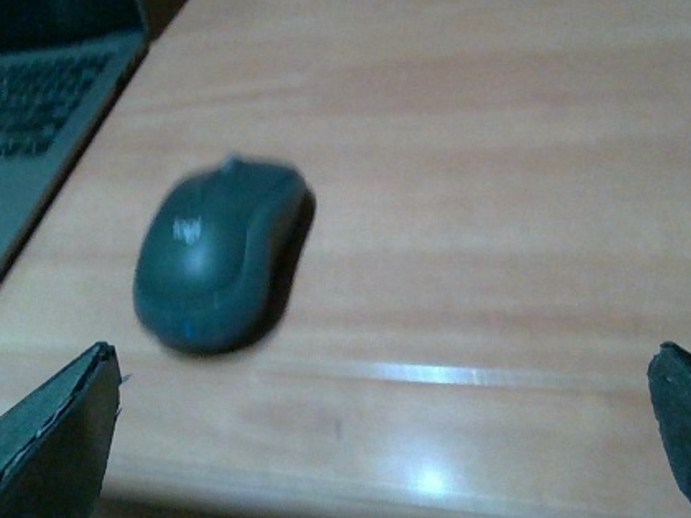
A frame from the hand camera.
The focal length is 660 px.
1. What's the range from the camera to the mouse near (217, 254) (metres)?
0.237 metres.
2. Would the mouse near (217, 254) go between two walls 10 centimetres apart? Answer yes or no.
Yes.
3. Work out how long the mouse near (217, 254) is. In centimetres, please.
8.4 centimetres.
